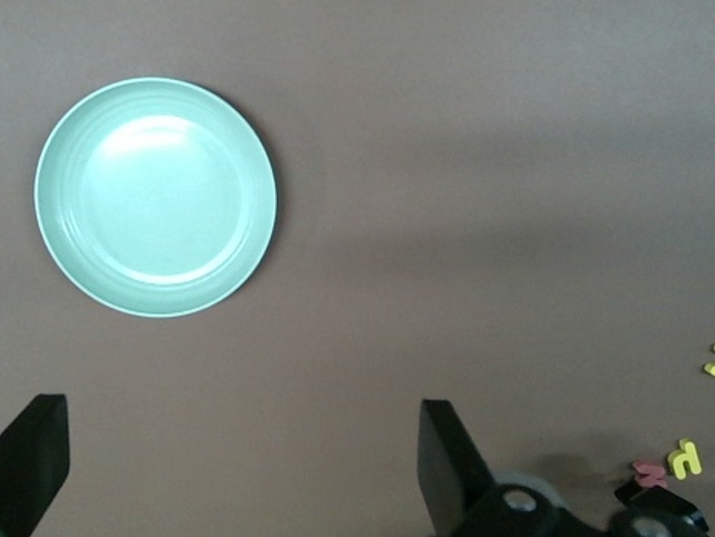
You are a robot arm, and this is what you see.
[request] narrower than 400 millimetres, the matching pale mint-green plate near (x=157, y=200)? (Y/N)
[reply] Y.
[request] In this picture, how far from the camera is the matching pale mint-green plate near (x=157, y=200)? Roughly is fine.
[reply] 510 millimetres.
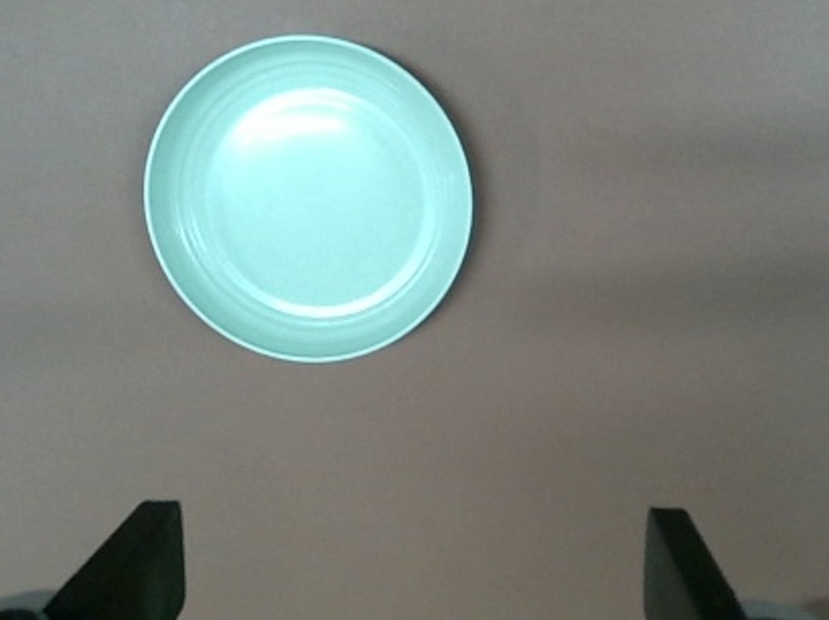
[request] In this picture, how far from the camera is the matching pale mint-green plate near (x=309, y=191)? Roughly is fine.
[reply] 494 millimetres.
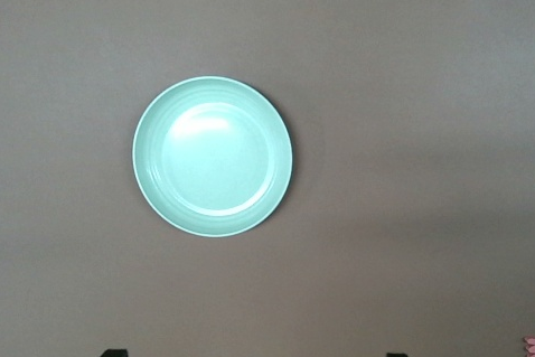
[request] In this picture, how far from the camera is the matching pale mint-green plate near (x=210, y=143)? Roughly is fine.
[reply] 555 millimetres.
